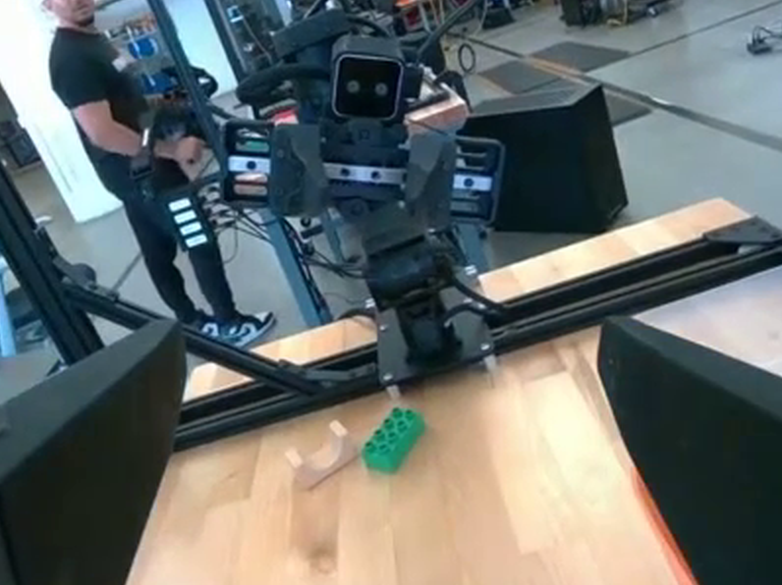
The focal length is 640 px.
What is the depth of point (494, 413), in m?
0.589
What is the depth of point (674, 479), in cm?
8.8
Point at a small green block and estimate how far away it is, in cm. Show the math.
Position in the image: (391, 442)
Edges: (373, 468), (412, 411)
Apparent size = sqrt((412 - 373)^2 + (468 - 411)^2) = 69 px
Actual size: about 6.4 cm
Distance from the camera = focal length * actual size / apparent size = 640 * 6.4 / 69 = 59.4 cm
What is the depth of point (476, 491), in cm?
51.2
